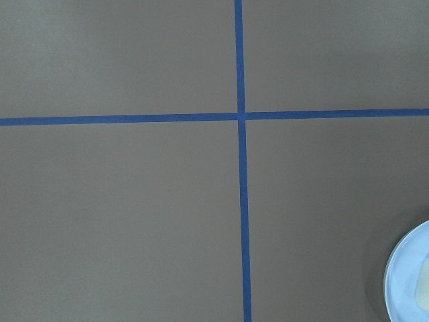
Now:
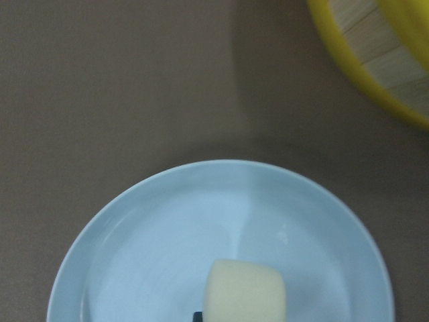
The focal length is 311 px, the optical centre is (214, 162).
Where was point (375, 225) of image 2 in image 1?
out of view
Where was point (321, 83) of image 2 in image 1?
out of view
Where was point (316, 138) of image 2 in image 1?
out of view
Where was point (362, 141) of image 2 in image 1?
out of view
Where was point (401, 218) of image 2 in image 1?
out of view
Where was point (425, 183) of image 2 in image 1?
out of view
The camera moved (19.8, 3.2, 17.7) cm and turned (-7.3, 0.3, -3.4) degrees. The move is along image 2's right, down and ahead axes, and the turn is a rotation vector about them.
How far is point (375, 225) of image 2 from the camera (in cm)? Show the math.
Same point in image 1: out of view, so can't triangulate
Estimated depth ~ 19.7 cm
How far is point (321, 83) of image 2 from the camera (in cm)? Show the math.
Same point in image 1: out of view, so can't triangulate
Estimated depth ~ 19.0 cm
